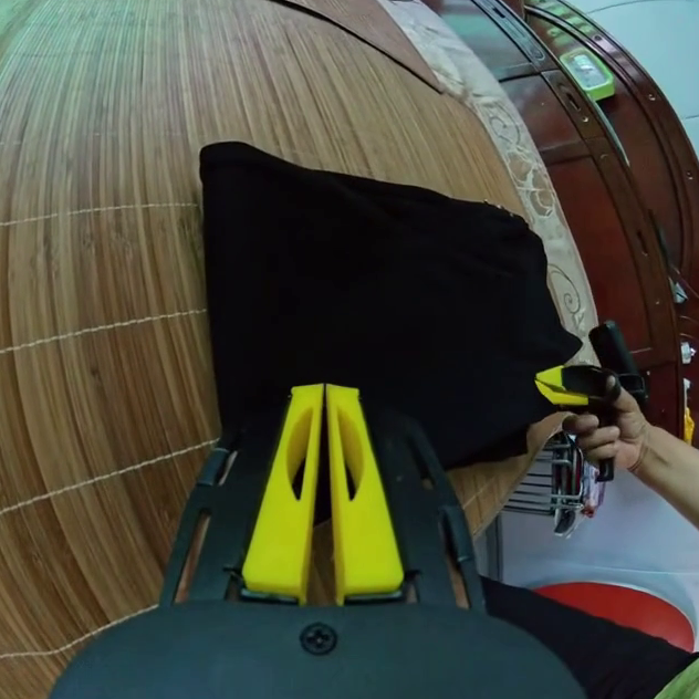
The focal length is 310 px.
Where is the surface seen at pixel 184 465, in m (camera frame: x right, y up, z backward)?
(-0.083, -0.056, -0.134)

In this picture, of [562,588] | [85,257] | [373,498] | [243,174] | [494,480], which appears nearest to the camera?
[373,498]

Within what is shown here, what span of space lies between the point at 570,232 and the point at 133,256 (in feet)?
3.322

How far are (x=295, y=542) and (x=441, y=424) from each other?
0.221 meters

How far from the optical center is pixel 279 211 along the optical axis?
8.04 inches

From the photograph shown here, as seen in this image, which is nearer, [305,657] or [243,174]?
[305,657]

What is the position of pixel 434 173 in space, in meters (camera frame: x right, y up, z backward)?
(0.120, 0.247, -0.398)

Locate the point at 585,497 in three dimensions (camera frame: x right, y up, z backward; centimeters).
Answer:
(70.0, -39.0, -69.3)

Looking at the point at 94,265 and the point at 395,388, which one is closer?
the point at 94,265

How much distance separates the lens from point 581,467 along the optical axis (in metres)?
0.716

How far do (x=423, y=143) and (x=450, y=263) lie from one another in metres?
0.234

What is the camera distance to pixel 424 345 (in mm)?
259

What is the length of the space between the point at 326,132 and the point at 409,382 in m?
0.251

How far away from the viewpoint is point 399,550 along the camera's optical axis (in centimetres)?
6.3

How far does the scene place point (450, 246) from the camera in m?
0.325

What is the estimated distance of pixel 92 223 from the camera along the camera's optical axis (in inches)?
5.02

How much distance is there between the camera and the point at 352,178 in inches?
9.93

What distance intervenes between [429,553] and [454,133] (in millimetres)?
688

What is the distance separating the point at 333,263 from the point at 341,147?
0.151 m

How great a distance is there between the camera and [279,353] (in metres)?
0.191

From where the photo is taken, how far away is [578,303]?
0.732 metres

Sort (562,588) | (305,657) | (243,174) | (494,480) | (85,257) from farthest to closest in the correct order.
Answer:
(562,588) → (494,480) → (243,174) → (85,257) → (305,657)

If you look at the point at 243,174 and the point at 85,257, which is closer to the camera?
the point at 85,257
